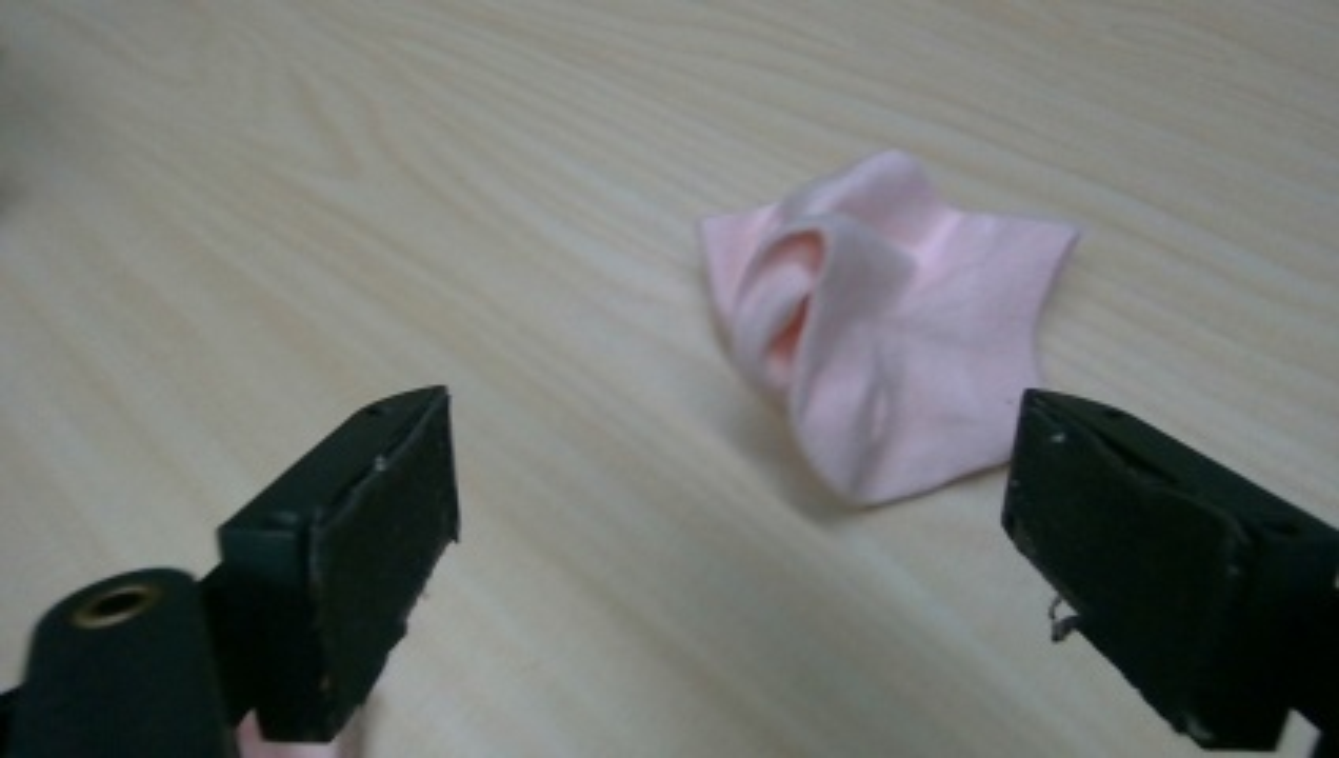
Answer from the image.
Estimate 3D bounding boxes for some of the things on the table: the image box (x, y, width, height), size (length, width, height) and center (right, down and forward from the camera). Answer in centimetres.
1. pink cloth: [701, 152, 376, 353], [9.5, 8.6, 4.4], [5.9, -1.9, 17.2] cm

